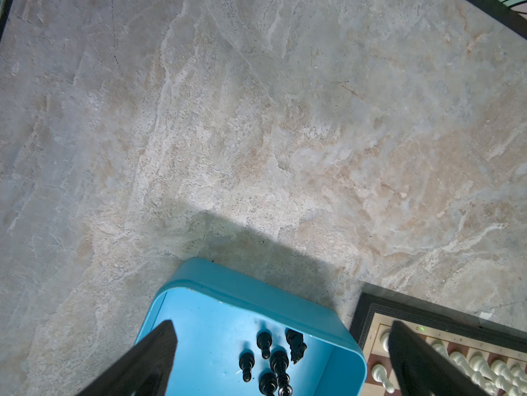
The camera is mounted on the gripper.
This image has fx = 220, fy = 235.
In standard pixel coordinates, does the white pawn at x=379, y=373 have a larger x-coordinate than the black pawn at x=265, y=340? Answer: yes
Which way would a fan aimed from the black pawn at x=265, y=340 at the white pawn at x=379, y=373 push the air, left or right as seen by the camera? Answer: right
